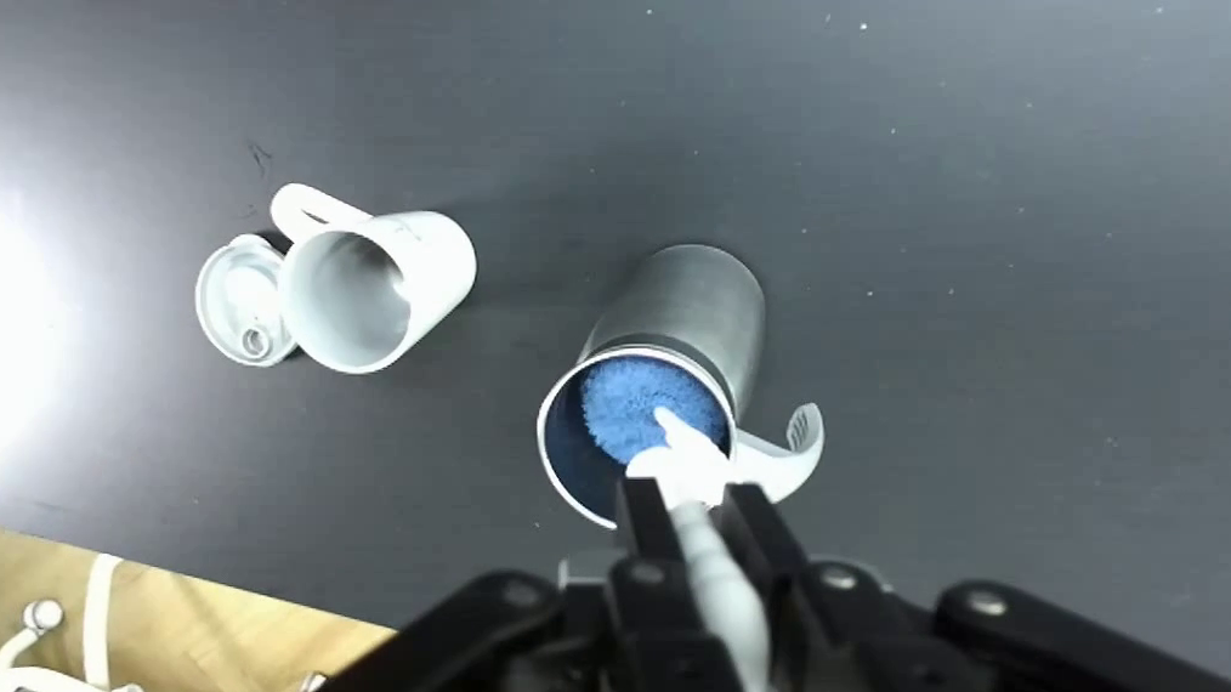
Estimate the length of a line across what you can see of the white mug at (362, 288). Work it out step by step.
Real span: about 9.0 cm
Opposite edges: (345, 371), (377, 217)
Span in pixels = sqrt((377 - 345)^2 + (371 - 217)^2) = 157 px
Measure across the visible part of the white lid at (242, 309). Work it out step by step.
Real span: about 9.1 cm
Opposite edges: (232, 240), (252, 366)
Span in pixels = sqrt((252 - 232)^2 + (366 - 240)^2) = 128 px
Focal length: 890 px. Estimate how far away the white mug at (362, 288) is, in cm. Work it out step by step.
Distance from the camera = focal length * real span / span in pixels = 890 * 9.0 / 157 = 51.0 cm
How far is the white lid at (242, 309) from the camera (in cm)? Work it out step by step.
Distance from the camera = focal length * real span / span in pixels = 890 * 9.1 / 128 = 63.3 cm
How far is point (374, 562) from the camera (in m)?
0.722
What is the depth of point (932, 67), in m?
0.493
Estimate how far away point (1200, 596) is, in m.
0.564
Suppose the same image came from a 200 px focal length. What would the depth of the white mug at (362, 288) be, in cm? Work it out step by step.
Distance from the camera = focal length * real span / span in pixels = 200 * 9.0 / 157 = 11.5 cm
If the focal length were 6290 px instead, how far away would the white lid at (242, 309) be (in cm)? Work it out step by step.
Distance from the camera = focal length * real span / span in pixels = 6290 * 9.1 / 128 = 447.2 cm
